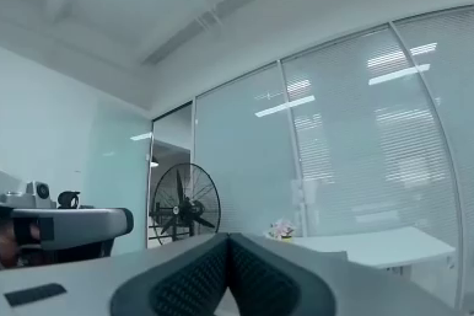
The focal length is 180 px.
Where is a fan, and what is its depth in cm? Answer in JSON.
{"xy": [187, 204], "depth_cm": 145.0}
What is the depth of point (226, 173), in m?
1.724
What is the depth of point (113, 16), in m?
2.041
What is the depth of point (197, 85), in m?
2.243
